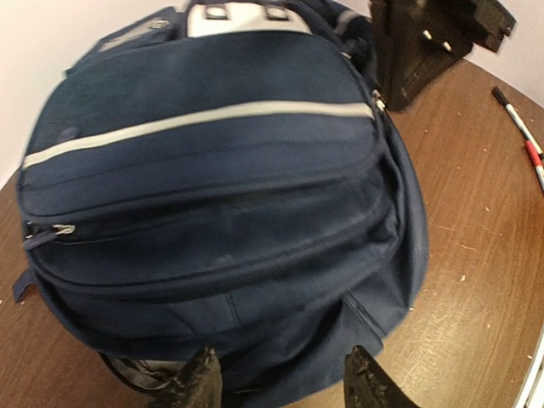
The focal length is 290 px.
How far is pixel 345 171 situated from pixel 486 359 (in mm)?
226

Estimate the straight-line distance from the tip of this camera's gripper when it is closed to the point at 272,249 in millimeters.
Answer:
59

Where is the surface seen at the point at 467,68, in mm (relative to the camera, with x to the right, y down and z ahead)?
(316, -243, 368)

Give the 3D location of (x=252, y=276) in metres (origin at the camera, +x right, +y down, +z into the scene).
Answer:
(-0.014, 0.032, 0.142)

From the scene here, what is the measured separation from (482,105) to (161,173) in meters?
0.429

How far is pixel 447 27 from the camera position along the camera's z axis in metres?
0.128

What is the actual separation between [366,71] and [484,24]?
0.334ft

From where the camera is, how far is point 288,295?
149mm

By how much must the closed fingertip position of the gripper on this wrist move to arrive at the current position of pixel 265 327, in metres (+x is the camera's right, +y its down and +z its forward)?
(-0.009, 0.012, 0.061)

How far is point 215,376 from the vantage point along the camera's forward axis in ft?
0.252

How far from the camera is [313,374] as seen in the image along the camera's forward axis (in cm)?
15.6

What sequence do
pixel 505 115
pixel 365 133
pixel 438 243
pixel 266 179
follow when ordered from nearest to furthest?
pixel 266 179 → pixel 365 133 → pixel 438 243 → pixel 505 115

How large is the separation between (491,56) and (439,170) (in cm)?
29.9

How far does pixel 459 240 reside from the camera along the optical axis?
24.4 cm

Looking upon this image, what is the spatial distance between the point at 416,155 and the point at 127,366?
36.1cm

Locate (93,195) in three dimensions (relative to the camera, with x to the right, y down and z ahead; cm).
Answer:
(-9.7, -0.9, 12.8)

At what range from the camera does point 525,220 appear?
0.247 meters

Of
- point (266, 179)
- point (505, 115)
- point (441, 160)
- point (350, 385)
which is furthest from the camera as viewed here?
point (505, 115)

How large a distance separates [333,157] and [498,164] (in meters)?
0.283

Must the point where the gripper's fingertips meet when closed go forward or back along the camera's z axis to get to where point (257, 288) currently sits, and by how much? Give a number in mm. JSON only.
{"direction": "forward", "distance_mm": 53}

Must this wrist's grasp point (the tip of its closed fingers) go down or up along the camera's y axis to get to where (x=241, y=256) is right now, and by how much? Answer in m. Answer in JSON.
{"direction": "up", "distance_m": 0.031}

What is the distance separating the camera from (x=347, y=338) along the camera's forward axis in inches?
6.13

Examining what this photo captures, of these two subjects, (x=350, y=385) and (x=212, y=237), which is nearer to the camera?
(x=350, y=385)

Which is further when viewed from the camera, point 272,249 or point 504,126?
point 504,126

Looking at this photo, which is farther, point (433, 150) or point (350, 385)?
point (433, 150)

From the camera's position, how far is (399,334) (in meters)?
0.212

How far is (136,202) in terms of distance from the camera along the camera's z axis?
0.130 meters
